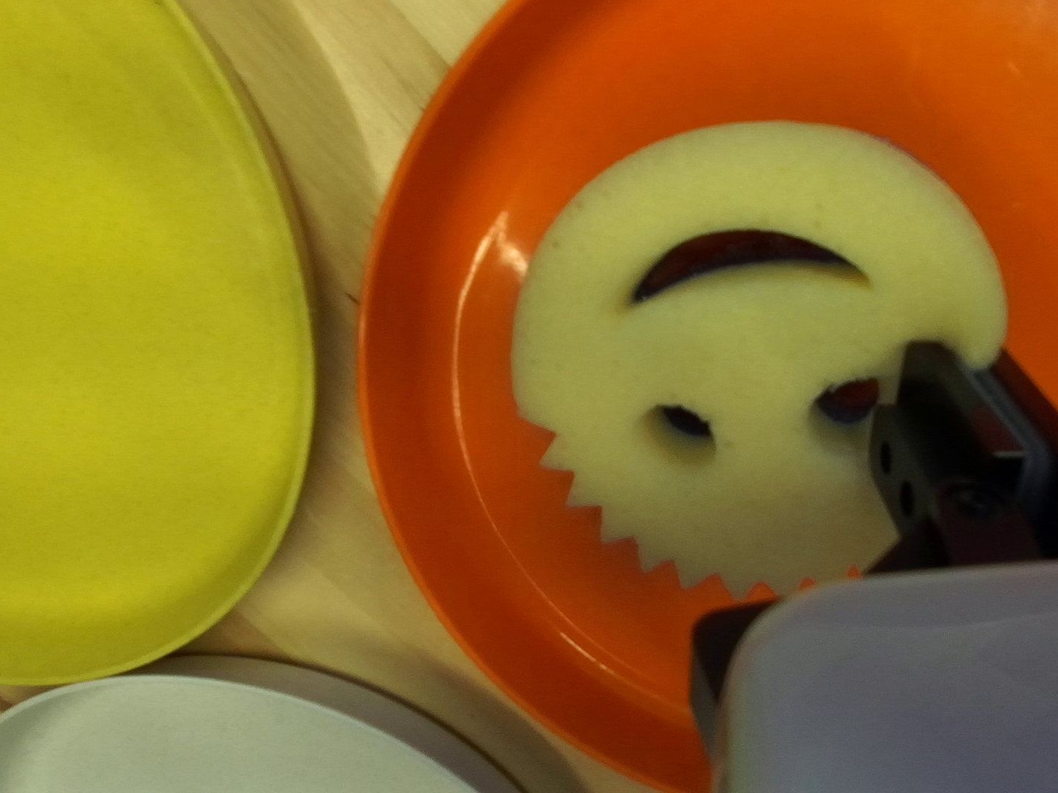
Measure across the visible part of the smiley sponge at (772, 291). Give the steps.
Actual size ≈ 10.1 cm
Edges: (634, 542), (860, 133)
Size in pixels = √((860 - 634)² + (542 - 133)²) = 467 px
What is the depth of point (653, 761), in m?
0.237
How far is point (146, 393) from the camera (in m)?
0.232
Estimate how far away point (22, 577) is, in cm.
26.3
